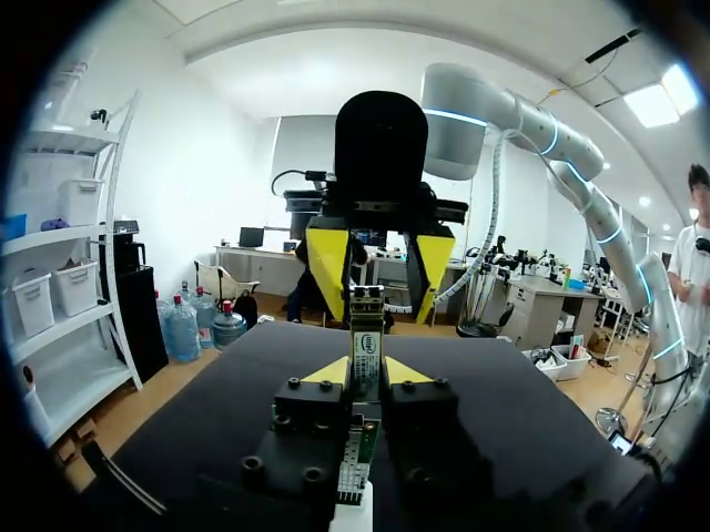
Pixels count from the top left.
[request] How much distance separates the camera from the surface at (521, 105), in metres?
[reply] Depth: 0.229 metres.
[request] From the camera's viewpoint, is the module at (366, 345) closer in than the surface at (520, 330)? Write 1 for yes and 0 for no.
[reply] 1
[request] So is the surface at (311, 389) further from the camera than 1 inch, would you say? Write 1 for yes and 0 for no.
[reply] 1
